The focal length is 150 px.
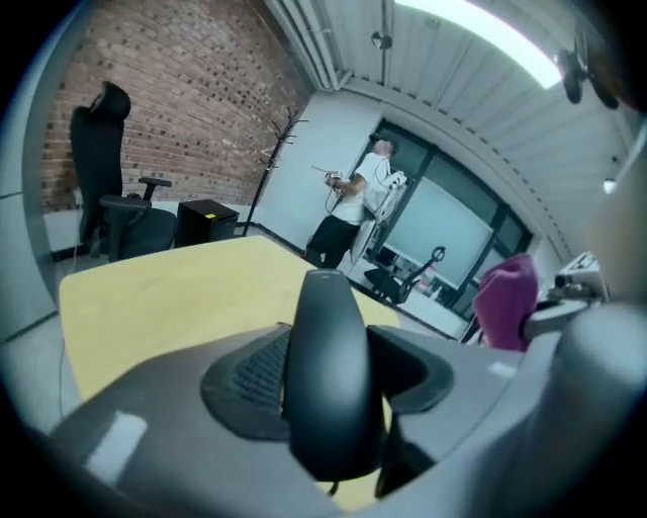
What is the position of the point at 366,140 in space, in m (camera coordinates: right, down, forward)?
(0.589, -1.644, 1.886)

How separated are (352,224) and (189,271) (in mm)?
1111

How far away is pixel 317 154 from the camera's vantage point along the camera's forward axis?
2.073 metres

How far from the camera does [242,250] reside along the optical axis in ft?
1.382

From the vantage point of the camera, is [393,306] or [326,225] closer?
[326,225]

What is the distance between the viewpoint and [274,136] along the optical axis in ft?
5.959

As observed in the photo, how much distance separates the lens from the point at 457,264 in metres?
2.087

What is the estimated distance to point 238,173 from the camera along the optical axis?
1690mm

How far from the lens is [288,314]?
295 millimetres

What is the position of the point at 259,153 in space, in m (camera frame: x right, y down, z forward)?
(-0.920, -1.382, 1.795)

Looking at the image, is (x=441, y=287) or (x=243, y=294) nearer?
(x=243, y=294)

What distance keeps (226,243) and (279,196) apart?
2.205 meters

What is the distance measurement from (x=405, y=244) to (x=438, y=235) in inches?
21.97

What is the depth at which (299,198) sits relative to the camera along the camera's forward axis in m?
2.296

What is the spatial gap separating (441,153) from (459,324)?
2973mm

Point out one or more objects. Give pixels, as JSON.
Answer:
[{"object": "telephone", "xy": [327, 354]}]

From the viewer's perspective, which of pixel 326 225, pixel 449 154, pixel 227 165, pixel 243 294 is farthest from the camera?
pixel 449 154

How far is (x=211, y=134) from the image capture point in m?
1.073
